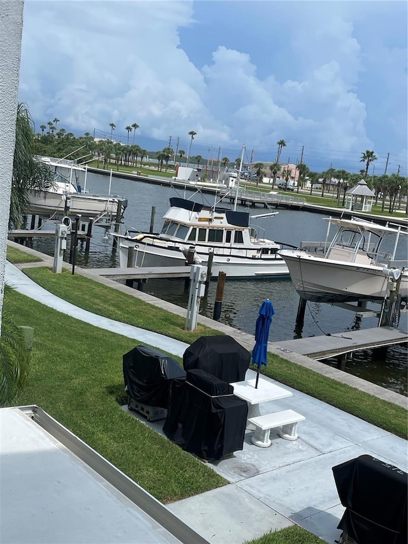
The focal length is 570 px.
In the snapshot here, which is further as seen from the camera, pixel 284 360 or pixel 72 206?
pixel 72 206

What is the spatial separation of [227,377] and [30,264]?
12.9 meters

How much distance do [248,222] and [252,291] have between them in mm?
3712

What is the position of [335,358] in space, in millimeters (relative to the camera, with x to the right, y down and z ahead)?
(4376, 2861, 19047)

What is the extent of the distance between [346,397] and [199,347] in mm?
3619

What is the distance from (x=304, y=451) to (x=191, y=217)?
2076 centimetres

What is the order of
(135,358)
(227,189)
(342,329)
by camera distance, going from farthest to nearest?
(227,189) > (342,329) > (135,358)

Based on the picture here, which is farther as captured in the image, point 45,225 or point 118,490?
point 45,225

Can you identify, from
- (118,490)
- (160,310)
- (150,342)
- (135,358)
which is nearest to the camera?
(118,490)

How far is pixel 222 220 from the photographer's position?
28.8 m

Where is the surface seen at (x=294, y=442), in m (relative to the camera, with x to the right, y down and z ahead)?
(1.35, 2.56, 8.59)

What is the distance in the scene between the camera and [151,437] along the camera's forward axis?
310 inches

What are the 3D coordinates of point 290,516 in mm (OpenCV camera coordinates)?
(988, 2793, 6555)

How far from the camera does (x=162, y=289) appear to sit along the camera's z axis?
86.2 feet

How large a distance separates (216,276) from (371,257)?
26.3ft

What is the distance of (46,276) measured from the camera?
18375mm

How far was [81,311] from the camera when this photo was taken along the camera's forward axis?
14984mm

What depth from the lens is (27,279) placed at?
1786 centimetres

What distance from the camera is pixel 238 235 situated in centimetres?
2958

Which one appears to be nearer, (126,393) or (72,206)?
(126,393)

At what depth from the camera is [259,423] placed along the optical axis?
27.1 feet

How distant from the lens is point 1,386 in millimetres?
6449

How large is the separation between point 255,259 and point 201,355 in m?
21.5
